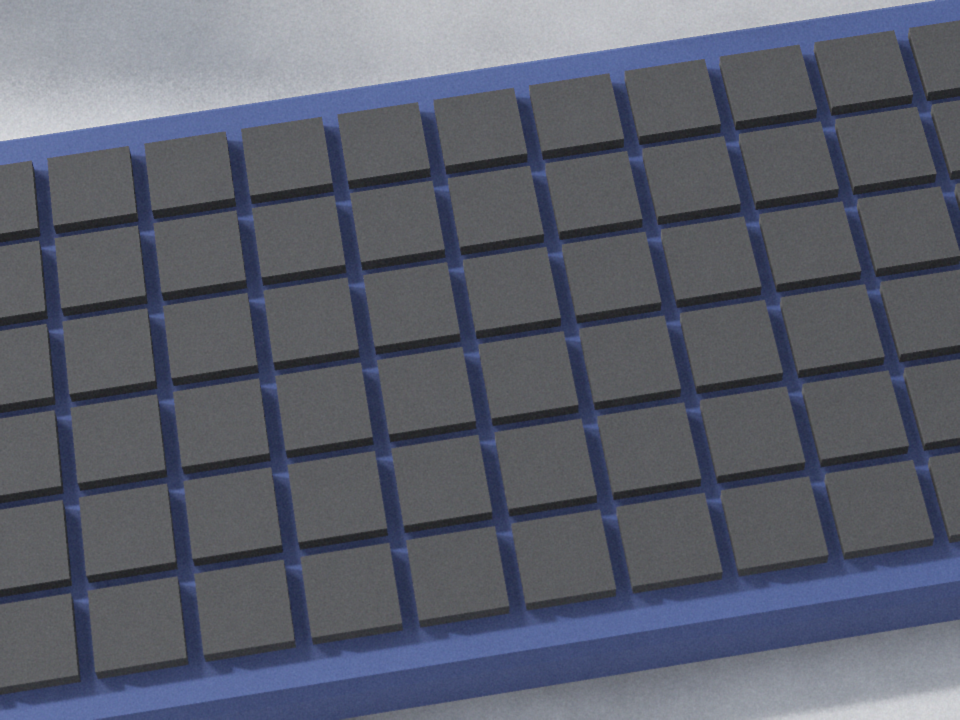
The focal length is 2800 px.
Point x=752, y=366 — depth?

Roughly 20.2 inches from the viewpoint.

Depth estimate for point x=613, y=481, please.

That's 19.8 inches.

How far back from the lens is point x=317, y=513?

It's roughly 19.7 inches from the lens.

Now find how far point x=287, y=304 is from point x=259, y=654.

Roughly 2.8 inches.

